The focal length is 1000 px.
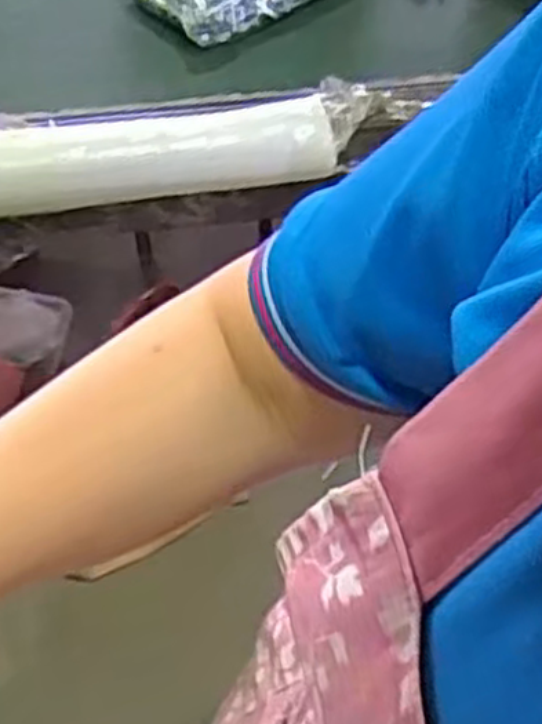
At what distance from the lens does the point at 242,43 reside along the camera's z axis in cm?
95.6

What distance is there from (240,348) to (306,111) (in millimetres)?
517

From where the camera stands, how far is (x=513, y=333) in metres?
0.227

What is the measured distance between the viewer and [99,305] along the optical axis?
1.890 meters

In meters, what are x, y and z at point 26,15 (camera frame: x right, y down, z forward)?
(-0.270, -0.383, 1.068)

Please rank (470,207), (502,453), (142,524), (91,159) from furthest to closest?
(91,159), (142,524), (470,207), (502,453)

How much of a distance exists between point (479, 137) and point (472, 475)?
104 mm

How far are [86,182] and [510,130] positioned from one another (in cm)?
61.3

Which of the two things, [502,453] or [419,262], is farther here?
[419,262]

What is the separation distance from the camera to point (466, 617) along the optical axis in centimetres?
21.9

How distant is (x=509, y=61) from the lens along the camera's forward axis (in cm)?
27.1

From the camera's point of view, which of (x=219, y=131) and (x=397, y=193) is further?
(x=219, y=131)

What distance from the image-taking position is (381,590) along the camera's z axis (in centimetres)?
24.2

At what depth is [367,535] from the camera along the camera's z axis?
0.250m

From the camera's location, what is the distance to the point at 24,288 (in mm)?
1779

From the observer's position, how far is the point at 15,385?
1.650 meters

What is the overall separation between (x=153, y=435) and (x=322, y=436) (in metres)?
0.072

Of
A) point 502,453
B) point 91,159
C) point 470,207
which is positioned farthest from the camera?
point 91,159

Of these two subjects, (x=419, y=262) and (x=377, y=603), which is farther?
(x=419, y=262)

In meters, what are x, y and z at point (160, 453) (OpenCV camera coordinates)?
(-0.042, 0.034, 0.379)

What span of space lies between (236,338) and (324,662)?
151mm

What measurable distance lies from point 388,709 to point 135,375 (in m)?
0.172

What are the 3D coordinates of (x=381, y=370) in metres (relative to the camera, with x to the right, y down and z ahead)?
(0.037, 0.002, 0.336)
